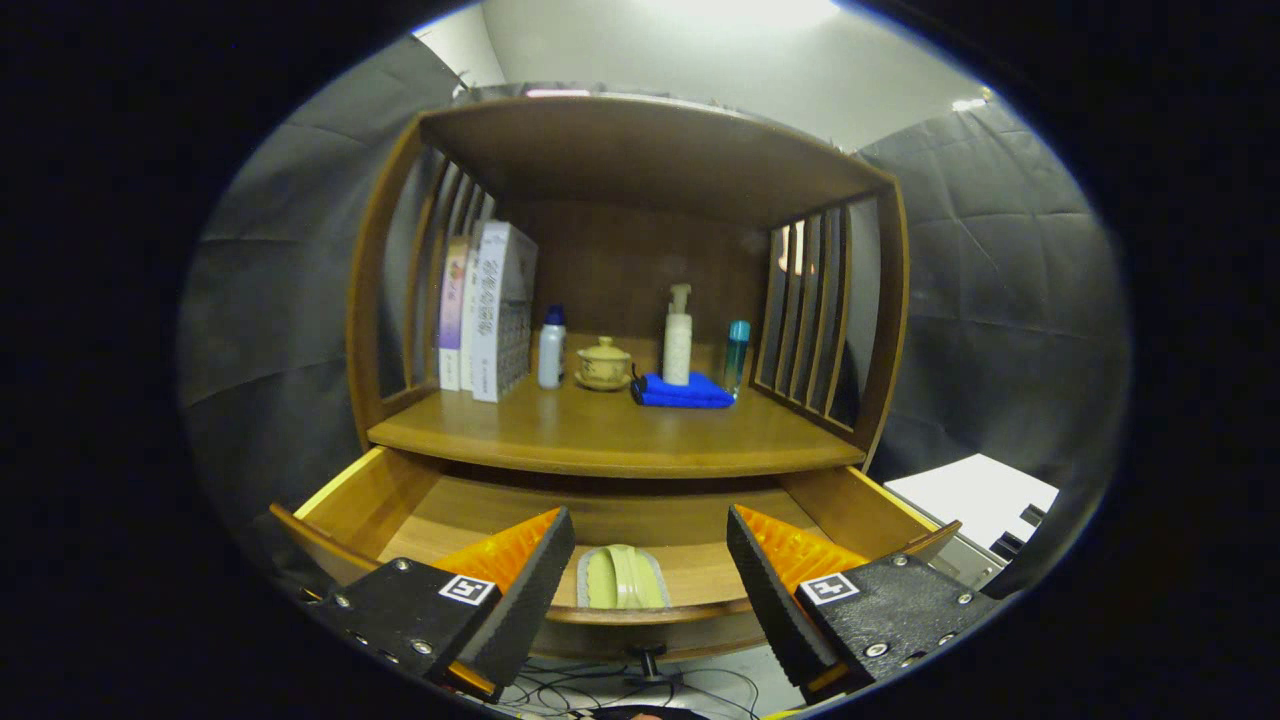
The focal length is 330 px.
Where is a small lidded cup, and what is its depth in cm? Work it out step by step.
Position in the image: (604, 364)
Edges: (578, 362), (630, 365)
Apparent span = √((630 - 578)² + (365 - 362)²) = 52 px
Real span ≈ 7.6 cm
Depth = focal length · real span / apparent span = 330 · 7.6 / 52 = 48.2 cm
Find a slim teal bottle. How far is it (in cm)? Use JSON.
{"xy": [737, 355], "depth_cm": 52.3}
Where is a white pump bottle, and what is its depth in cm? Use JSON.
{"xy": [678, 335], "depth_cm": 51.0}
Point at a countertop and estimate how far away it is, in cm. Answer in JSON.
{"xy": [600, 440], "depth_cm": 30.8}
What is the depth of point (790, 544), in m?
0.101
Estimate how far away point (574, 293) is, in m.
0.552
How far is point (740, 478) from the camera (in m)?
0.424
